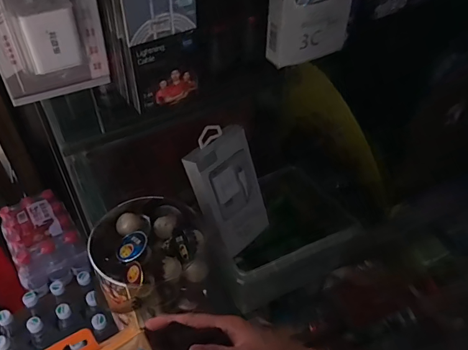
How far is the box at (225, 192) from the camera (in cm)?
56.9
